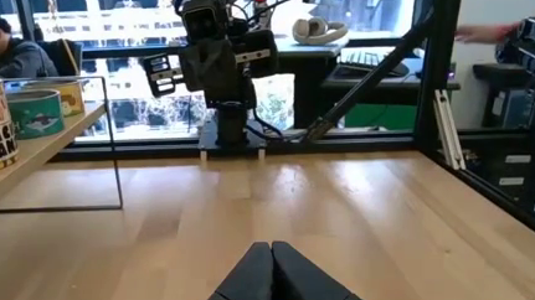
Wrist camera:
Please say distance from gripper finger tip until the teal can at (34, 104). Approximately 0.317 m.
